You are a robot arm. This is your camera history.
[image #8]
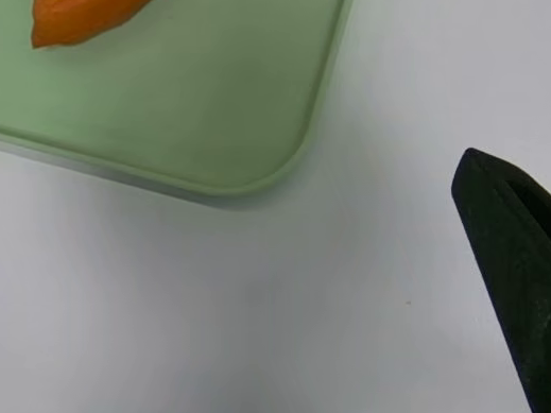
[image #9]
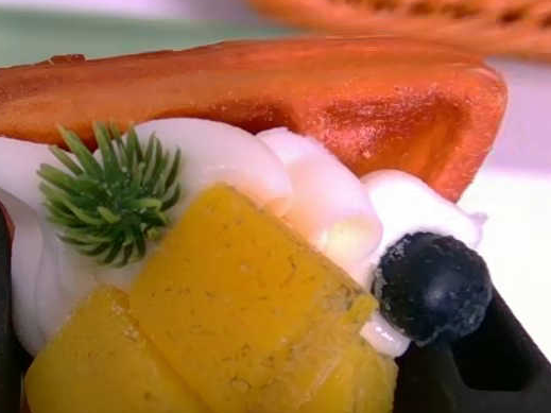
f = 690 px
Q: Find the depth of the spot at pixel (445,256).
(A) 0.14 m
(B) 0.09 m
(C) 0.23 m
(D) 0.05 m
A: B
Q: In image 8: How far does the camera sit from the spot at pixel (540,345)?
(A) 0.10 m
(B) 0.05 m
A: A
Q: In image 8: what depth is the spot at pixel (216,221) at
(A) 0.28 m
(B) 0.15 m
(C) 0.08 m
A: A
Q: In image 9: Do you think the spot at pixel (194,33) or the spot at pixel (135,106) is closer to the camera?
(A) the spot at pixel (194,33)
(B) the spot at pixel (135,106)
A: B
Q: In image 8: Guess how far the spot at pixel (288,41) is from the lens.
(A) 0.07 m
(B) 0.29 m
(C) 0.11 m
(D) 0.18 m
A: B
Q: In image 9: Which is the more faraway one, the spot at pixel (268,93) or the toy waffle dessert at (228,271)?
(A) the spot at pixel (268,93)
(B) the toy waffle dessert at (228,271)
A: A
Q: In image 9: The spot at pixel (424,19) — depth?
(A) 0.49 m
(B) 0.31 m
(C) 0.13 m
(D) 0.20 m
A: D
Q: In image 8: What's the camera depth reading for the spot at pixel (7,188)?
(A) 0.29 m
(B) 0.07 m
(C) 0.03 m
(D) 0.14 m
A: A
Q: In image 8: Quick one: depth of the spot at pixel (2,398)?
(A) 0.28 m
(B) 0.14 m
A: A
